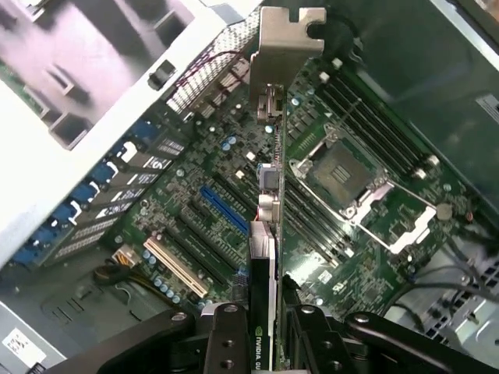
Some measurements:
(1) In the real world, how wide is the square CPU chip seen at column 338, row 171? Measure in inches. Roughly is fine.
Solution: Best guess: 2 inches.
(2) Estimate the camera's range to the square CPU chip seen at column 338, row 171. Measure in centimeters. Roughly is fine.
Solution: Somewhere near 34 centimeters.
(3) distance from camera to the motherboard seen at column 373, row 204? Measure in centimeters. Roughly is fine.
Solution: About 34 centimeters.
